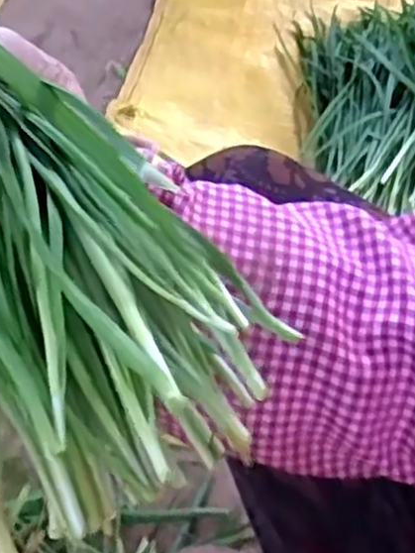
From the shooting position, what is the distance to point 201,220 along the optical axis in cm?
33.0

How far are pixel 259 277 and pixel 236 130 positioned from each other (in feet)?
1.910

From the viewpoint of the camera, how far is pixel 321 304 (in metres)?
0.327

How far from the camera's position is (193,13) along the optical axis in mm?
981

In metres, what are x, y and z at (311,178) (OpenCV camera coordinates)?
(0.058, -0.055, 0.419)

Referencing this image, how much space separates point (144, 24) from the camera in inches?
39.71

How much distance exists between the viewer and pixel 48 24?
3.302 ft

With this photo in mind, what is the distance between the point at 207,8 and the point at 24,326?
847mm

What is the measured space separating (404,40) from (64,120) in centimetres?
70.4

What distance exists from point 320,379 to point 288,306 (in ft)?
0.117

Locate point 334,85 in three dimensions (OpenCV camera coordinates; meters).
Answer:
(0.153, -0.231, 0.890)

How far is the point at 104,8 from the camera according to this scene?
101.9 centimetres

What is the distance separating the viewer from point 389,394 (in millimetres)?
343

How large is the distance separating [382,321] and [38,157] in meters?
0.164

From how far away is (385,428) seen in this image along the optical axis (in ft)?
1.152

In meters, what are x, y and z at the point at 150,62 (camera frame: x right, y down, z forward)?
(-0.075, -0.280, 0.950)

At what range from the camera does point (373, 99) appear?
85.6 cm

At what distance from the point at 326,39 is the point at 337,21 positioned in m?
0.038
